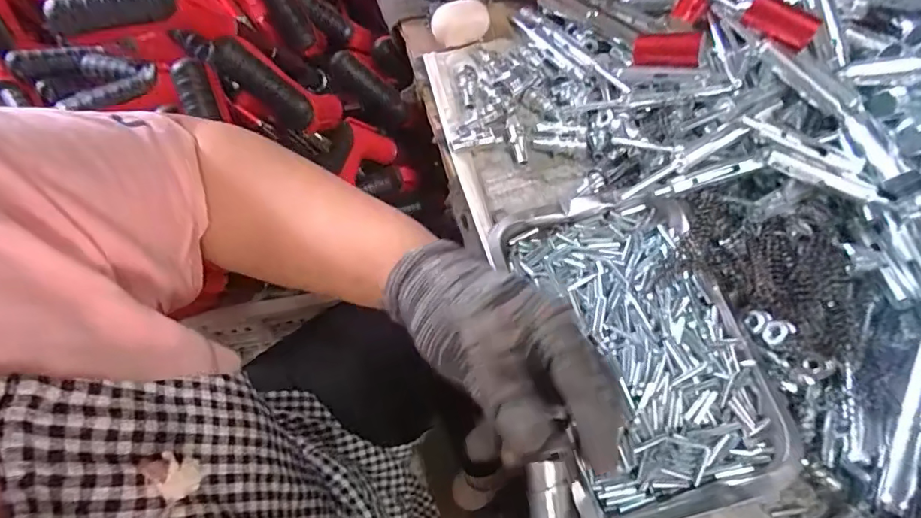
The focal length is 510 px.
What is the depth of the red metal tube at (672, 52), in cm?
47.6
